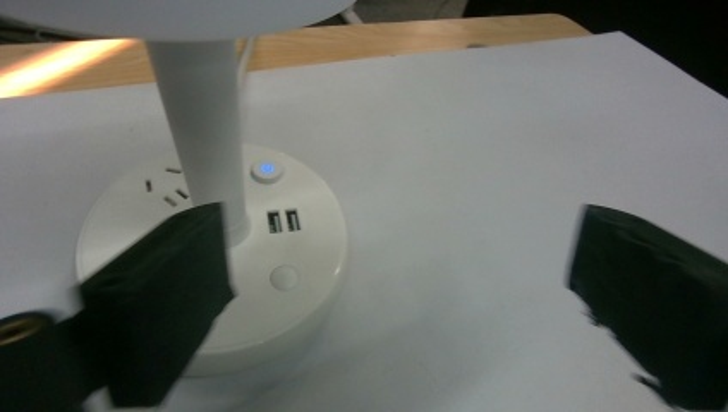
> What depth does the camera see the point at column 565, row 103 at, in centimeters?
That's 35.7 cm.
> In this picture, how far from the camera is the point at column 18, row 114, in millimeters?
The camera is 223 mm from the point at column 18, row 114.
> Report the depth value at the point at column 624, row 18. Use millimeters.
Looks like 805 mm.
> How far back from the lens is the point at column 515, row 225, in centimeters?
Around 24.7 cm.
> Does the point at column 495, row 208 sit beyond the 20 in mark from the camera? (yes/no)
no
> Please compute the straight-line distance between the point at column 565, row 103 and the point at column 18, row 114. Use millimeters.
Roughly 426 mm.
